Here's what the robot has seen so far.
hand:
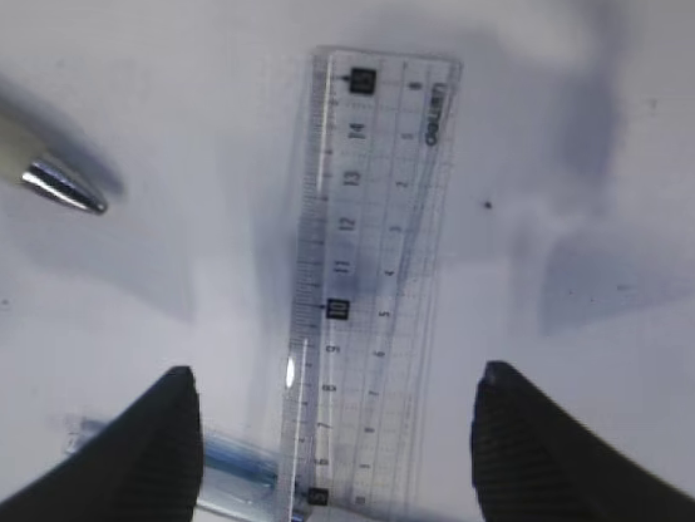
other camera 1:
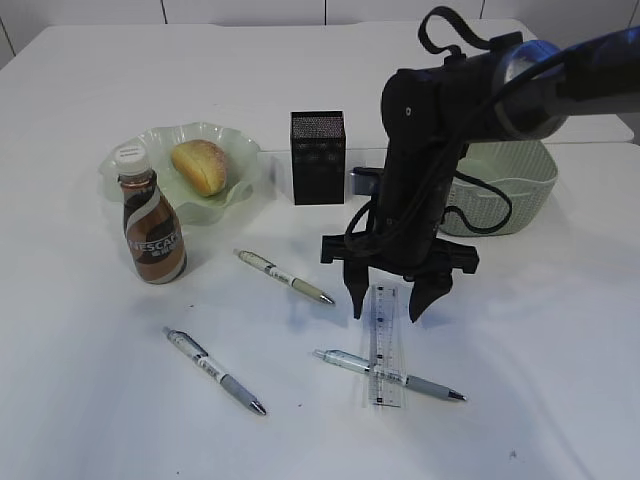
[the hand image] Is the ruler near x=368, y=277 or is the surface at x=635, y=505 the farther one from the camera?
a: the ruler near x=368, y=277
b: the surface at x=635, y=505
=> a
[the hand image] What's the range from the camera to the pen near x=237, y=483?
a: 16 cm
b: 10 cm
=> a
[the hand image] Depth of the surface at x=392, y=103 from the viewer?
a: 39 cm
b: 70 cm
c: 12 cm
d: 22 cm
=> c
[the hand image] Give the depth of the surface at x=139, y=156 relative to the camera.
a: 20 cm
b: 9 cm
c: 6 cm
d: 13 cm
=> d
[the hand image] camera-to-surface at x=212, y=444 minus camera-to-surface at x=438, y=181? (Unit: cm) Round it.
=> 3 cm
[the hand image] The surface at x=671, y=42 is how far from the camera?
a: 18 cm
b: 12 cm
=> b
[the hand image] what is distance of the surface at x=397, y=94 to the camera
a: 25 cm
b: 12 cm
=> b
